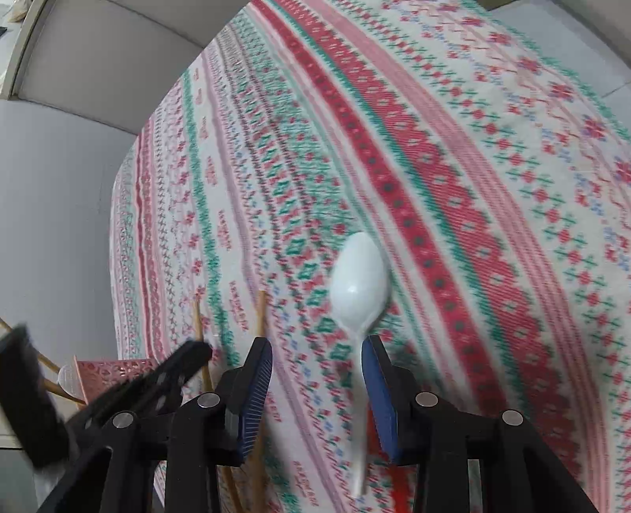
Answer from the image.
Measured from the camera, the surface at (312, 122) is 17 centimeters away.
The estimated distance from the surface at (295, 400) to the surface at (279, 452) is 5 centimeters.
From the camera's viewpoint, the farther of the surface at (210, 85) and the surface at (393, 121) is the surface at (210, 85).
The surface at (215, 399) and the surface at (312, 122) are 17 centimeters apart.
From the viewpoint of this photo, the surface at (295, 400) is 16 centimeters away.
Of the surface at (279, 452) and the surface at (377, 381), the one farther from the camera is the surface at (279, 452).
